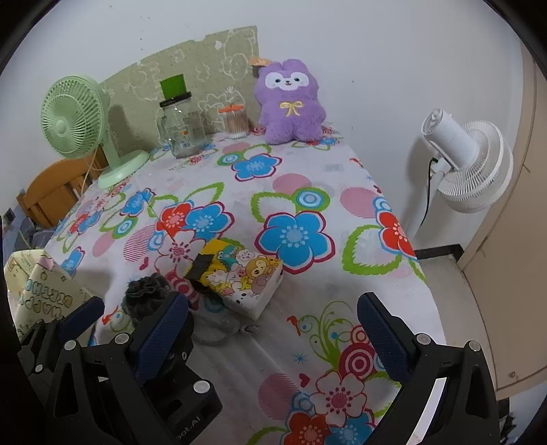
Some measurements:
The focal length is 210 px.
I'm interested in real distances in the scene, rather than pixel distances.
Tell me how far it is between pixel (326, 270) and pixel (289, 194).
4.9 inches
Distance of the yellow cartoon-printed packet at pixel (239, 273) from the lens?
6.4 inches
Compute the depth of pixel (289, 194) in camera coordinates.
10.6 inches
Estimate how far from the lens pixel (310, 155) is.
13.6 inches
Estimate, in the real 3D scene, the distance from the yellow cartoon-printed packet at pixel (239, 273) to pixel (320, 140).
13.5 inches
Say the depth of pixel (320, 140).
15.4 inches
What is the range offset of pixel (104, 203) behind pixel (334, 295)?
7.1 inches
